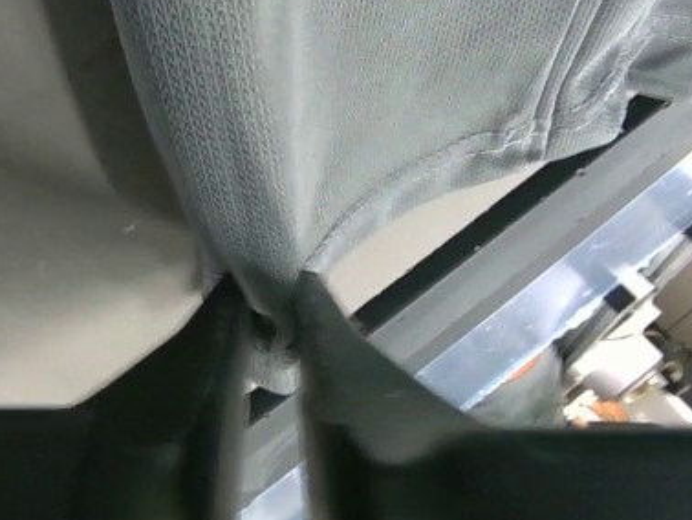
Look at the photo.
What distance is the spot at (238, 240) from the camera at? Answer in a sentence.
The spot at (238, 240) is at a depth of 12.5 cm.
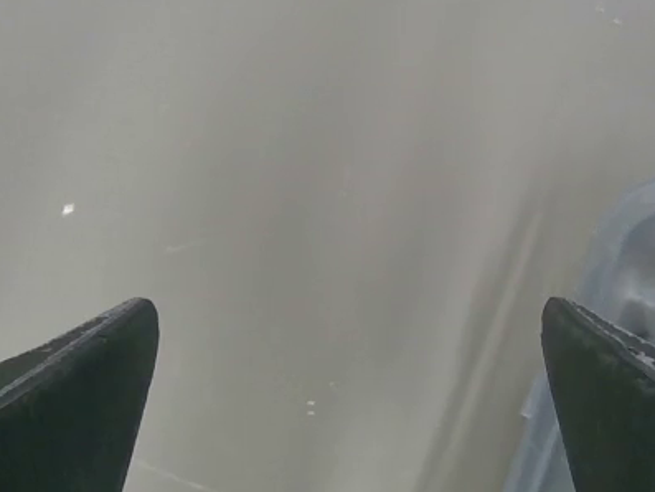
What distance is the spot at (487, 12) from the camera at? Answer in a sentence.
The spot at (487, 12) is at a depth of 38.2 cm.
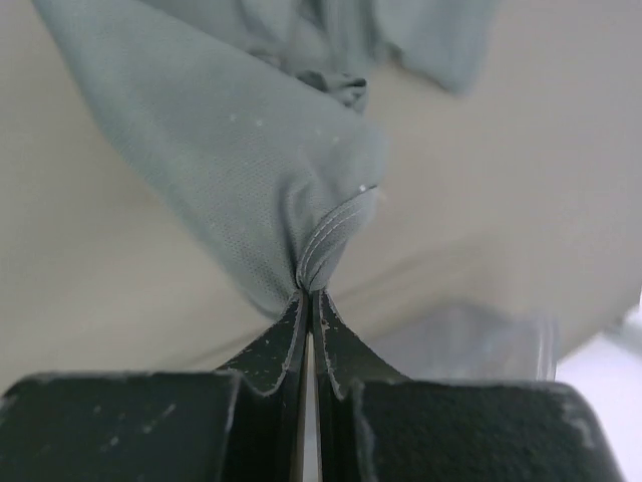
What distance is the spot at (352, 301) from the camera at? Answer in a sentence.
The spot at (352, 301) is at a depth of 33.6 cm.
